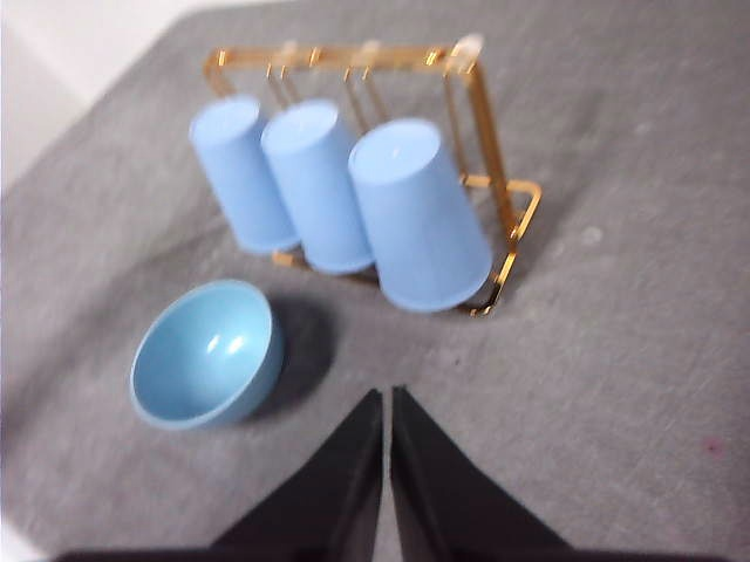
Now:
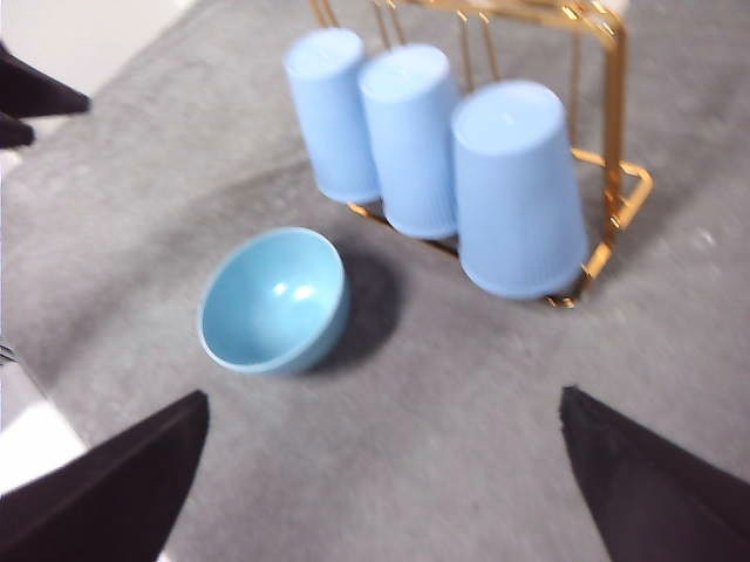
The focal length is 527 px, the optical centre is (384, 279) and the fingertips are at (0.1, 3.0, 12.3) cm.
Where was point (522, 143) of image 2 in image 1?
[410, 170]
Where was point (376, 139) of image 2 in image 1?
[285, 189]
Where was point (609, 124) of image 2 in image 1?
[485, 146]
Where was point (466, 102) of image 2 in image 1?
[358, 143]
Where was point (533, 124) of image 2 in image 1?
[417, 153]
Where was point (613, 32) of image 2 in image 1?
[469, 70]
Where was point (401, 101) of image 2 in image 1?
[300, 151]
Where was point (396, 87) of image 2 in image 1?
[293, 138]
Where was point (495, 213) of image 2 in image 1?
[400, 235]
